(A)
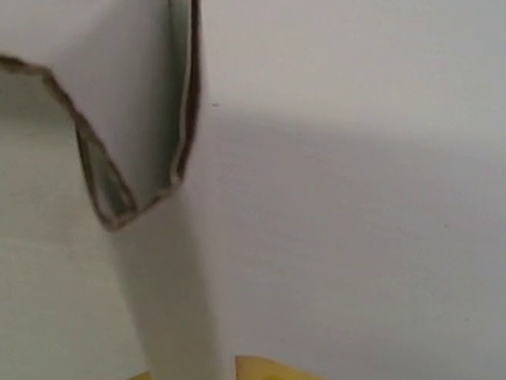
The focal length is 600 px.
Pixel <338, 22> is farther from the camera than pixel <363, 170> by 3.6 centimetres.
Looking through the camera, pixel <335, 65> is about 20.2 centimetres away.
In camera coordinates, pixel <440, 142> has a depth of 18.4 centimetres.
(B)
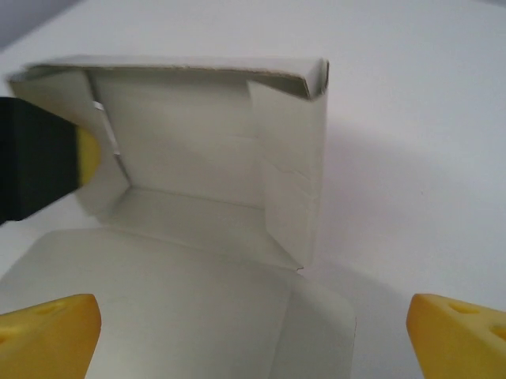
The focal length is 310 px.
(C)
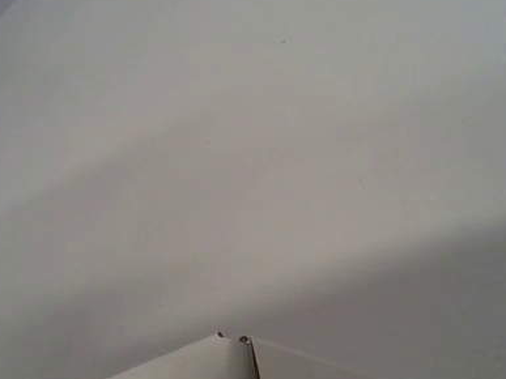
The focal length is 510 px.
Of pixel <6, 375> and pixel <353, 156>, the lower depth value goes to pixel <353, 156>.
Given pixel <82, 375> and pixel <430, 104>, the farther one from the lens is pixel <82, 375>.
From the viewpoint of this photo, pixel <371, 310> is 18.7 centimetres away.
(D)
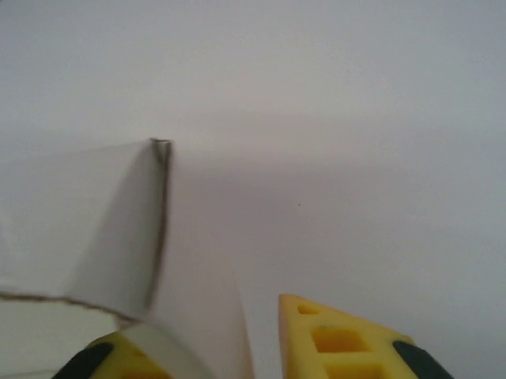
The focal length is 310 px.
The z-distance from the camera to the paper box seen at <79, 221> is 25.3 centimetres.
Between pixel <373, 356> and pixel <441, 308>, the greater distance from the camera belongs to pixel <441, 308>.
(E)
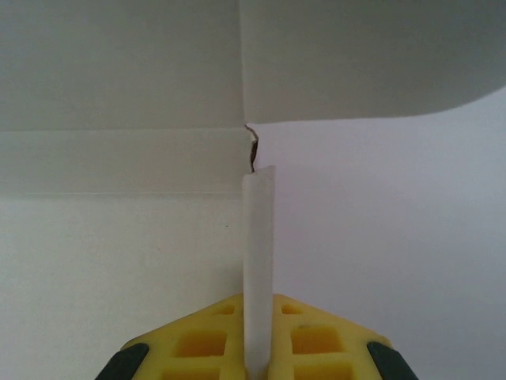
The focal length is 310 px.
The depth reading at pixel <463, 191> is 18.3 centimetres.
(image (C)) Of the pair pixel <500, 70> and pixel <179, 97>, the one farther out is pixel <179, 97>.
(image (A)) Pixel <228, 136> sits 18.4 centimetres from the camera.
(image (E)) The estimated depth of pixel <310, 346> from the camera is 7.3 centimetres.
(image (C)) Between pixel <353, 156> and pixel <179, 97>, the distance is 14.8 centimetres.
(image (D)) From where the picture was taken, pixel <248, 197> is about 24.2 centimetres away.
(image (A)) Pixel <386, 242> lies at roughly 16.5 centimetres from the camera.
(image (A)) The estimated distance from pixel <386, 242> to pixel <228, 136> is 5.6 centimetres.
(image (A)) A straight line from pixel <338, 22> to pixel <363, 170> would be 6.5 centimetres long.
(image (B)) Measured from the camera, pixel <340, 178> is 27.8 centimetres away.
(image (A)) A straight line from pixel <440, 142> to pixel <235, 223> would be 6.7 centimetres long.
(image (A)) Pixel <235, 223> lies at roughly 16.6 centimetres from the camera.
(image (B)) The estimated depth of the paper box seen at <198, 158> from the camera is 22.7 centimetres.
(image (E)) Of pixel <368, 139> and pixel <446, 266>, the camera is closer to pixel <446, 266>.
